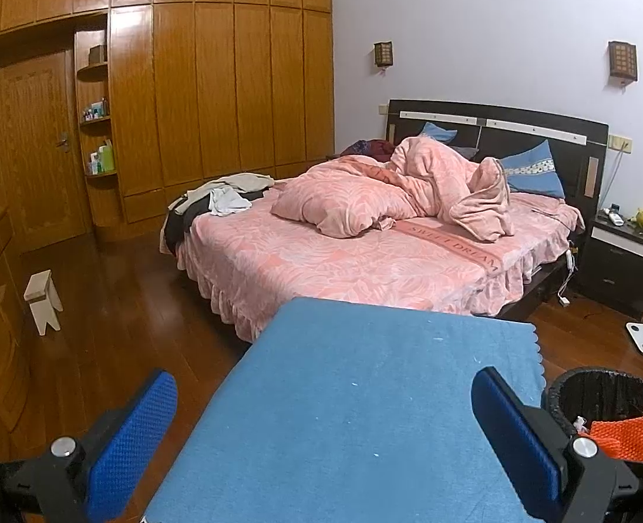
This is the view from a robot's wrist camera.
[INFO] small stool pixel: (44, 299)
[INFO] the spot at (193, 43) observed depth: 2.6 m.
